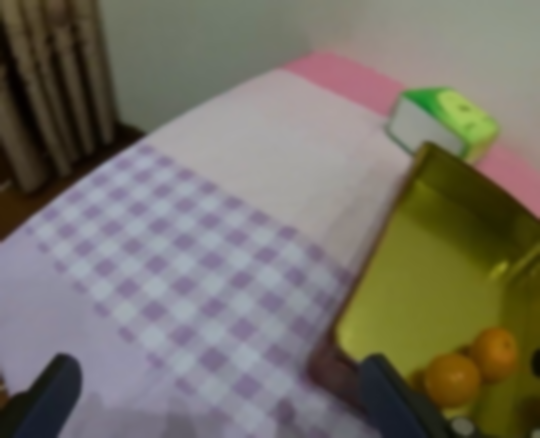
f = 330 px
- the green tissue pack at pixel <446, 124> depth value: 30.4cm
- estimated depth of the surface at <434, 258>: 25.7cm
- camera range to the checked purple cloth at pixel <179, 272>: 21.5cm
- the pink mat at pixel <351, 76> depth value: 47.6cm
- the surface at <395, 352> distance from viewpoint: 19.9cm
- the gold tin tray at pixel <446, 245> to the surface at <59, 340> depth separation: 10.0cm
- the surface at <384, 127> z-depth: 38.3cm
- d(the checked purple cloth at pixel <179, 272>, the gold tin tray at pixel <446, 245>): 22.7cm
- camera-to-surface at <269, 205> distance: 26.5cm
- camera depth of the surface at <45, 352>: 16.2cm
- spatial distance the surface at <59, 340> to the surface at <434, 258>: 29.2cm
